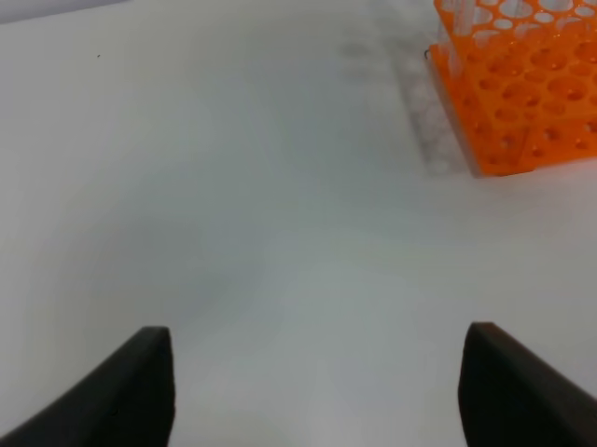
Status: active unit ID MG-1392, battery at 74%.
Q: what depth is the spot at (137, 154) at
Use inches.
A: 20.6
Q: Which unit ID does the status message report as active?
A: The active unit ID is MG-1392.
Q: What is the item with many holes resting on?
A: A pale grey surface
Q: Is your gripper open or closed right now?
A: Open
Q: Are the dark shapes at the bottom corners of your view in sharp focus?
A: No, they look blurry.
